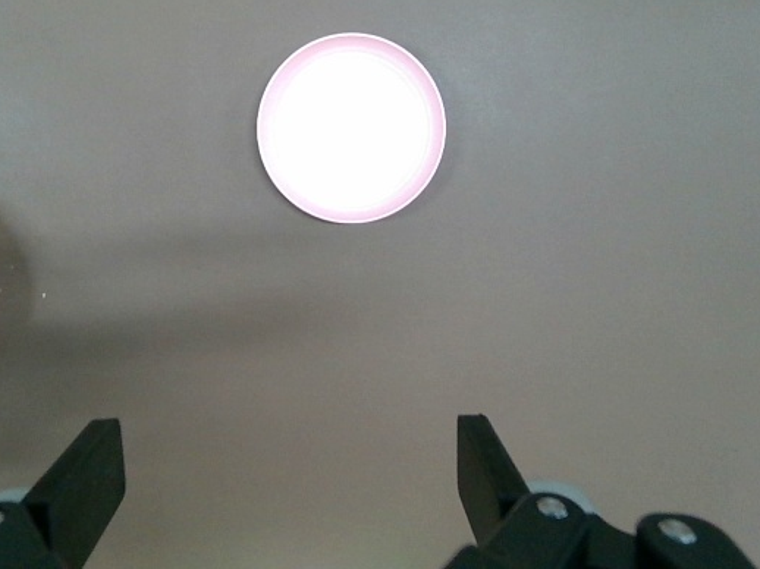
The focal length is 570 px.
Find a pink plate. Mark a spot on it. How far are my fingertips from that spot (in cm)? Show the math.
Where the fingertips would meet: at (290, 426), depth: about 16.4 cm
Pink plate: at (352, 128), depth: about 59.9 cm
Forward = object depth - fingertip depth = 59.9 - 16.4 = 43.5 cm
Right of the fingertips: about 3.7 cm
Down from the fingertips: about -15.6 cm
Straight-line distance = sqrt(forward^2 + right^2 + down^2) = sqrt(43.5^2 + 3.7^2 + (-15.6)^2) = 46.4 cm
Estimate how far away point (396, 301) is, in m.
0.630
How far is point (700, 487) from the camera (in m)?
0.648
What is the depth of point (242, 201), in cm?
62.1
